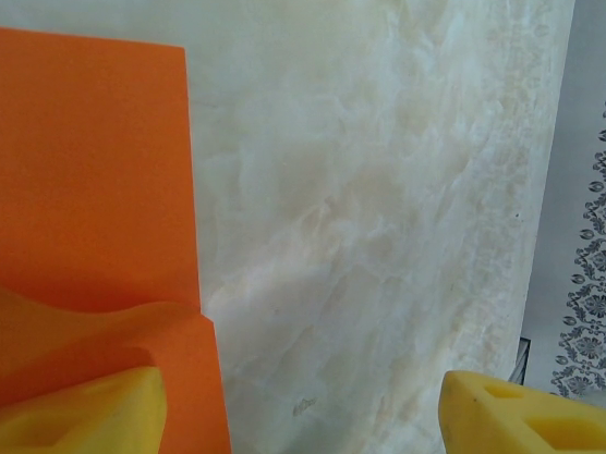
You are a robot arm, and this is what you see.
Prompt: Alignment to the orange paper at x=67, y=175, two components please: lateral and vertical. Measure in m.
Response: 0.041 metres left, 0.048 metres up.

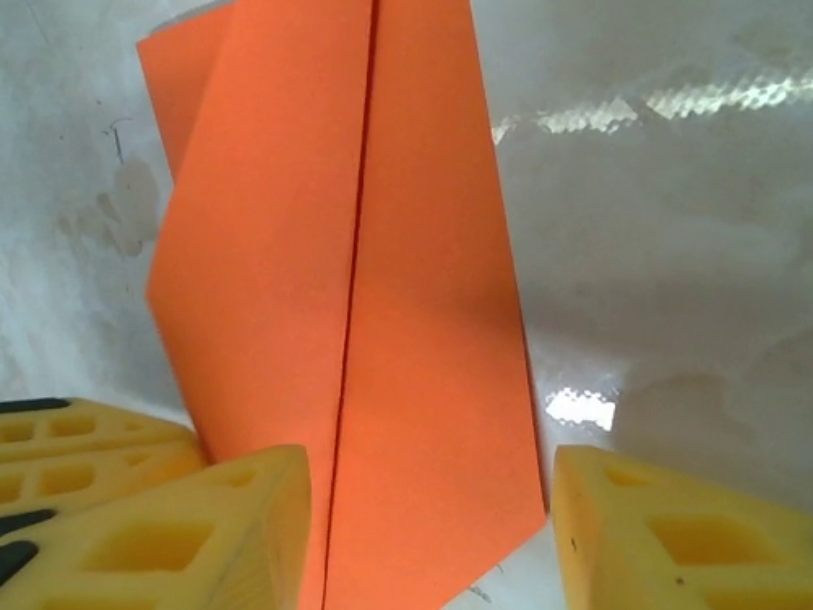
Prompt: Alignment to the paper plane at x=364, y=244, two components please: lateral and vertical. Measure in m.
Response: 0.012 metres left, 0.020 metres up.

